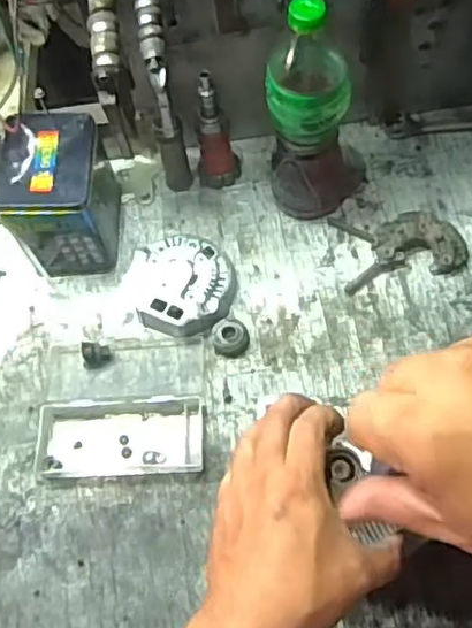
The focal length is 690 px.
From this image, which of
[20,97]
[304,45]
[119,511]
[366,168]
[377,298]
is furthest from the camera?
[20,97]

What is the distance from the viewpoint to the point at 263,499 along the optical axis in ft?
1.52

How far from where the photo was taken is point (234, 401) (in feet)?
2.33

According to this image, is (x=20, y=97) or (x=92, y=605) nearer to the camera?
(x=92, y=605)

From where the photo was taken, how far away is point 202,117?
75.2cm

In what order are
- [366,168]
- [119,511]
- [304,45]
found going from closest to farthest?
[304,45] → [119,511] → [366,168]

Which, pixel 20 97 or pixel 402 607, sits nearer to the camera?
pixel 402 607

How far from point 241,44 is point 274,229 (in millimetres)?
207

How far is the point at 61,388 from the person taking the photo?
72.4 centimetres

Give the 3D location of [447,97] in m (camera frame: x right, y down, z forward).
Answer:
(0.262, -0.269, 0.840)

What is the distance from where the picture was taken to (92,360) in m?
0.73

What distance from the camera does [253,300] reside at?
29.81 inches

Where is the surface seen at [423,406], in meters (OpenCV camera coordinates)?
(0.071, 0.035, 0.265)

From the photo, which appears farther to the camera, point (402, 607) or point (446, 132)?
point (446, 132)

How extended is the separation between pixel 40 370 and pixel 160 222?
0.22 metres

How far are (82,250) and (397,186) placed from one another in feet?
1.22

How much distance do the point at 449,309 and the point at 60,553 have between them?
1.499ft

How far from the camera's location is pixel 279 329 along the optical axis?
0.74 meters

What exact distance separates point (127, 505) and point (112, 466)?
0.134ft

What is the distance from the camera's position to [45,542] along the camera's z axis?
0.67 m

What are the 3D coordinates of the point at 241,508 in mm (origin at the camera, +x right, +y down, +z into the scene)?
(4, 130, 475)

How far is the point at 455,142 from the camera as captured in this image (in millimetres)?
830

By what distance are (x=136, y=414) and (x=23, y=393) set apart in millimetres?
121
